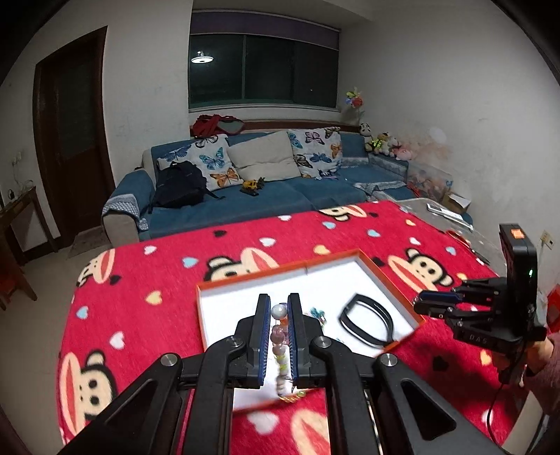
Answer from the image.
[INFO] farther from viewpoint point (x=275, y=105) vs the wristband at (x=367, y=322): point (x=275, y=105)
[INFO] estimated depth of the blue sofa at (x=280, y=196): 4.8 feet
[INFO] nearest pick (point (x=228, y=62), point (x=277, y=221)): point (x=277, y=221)
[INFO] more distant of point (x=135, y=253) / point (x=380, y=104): point (x=380, y=104)
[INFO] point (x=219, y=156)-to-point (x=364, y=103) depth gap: 1.9 feet
